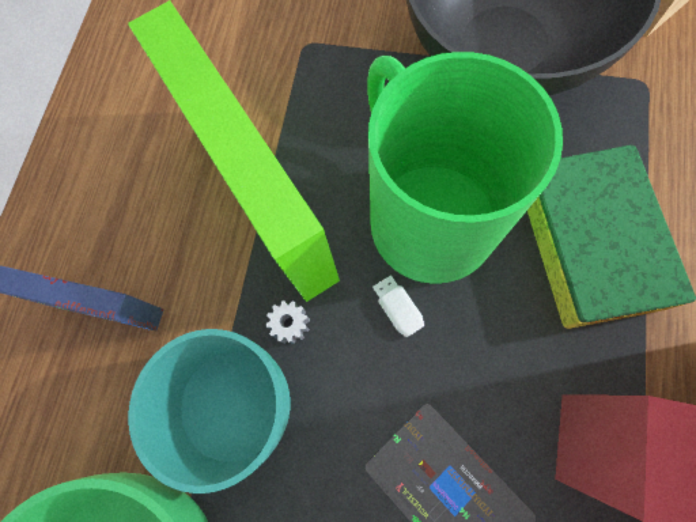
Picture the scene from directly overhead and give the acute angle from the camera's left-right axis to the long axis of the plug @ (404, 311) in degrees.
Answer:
about 58 degrees
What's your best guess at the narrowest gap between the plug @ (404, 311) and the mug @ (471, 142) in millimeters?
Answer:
about 6 millimetres
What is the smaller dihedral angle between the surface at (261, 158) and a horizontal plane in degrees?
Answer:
about 0 degrees
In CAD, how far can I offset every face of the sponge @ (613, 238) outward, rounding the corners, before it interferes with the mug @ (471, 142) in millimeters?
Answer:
about 20 millimetres
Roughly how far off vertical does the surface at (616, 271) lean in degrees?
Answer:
about 90 degrees
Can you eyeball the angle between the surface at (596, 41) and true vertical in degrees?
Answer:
about 40 degrees
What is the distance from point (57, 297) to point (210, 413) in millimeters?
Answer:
about 110 millimetres
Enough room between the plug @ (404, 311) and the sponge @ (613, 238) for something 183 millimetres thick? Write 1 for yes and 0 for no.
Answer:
0
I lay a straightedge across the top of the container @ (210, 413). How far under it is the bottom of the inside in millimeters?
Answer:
about 48 millimetres
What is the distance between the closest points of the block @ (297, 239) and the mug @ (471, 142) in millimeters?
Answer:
about 32 millimetres
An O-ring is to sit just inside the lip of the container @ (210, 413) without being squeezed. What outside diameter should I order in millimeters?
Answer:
about 74 millimetres
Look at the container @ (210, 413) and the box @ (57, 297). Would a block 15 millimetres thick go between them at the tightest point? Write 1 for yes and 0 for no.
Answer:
1
